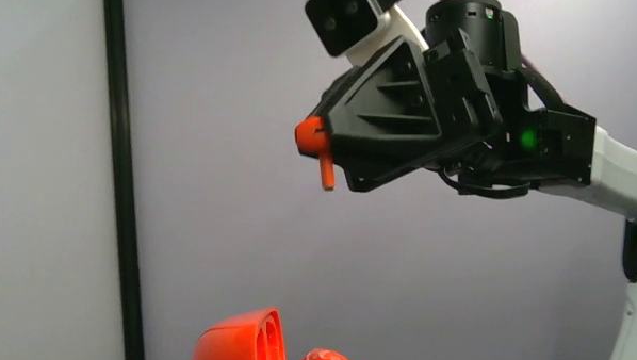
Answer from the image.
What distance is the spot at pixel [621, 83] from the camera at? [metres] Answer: Roughly 0.668 m.
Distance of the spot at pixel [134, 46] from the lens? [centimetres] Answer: The spot at pixel [134, 46] sits about 95.1 cm away.
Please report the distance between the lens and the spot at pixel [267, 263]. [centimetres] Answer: It's roughly 85.2 cm from the lens.
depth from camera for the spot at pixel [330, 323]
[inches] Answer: The camera is 32.0 in from the spot at pixel [330, 323].
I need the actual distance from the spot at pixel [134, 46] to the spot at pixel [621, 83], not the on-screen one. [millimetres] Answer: It's about 876 mm.
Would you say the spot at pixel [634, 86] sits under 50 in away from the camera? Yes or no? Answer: Yes.
